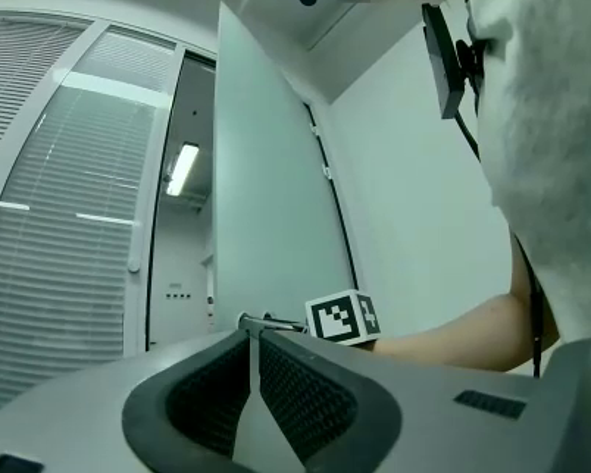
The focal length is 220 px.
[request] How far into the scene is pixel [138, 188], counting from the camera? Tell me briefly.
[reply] 525 millimeters.
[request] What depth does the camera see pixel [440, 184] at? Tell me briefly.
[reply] It's 1004 millimeters away.
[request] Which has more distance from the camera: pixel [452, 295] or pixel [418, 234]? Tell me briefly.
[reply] pixel [418, 234]
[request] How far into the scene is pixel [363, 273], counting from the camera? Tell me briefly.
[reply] I'd estimate 1063 millimeters.
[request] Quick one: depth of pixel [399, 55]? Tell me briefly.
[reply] Roughly 1171 millimeters.
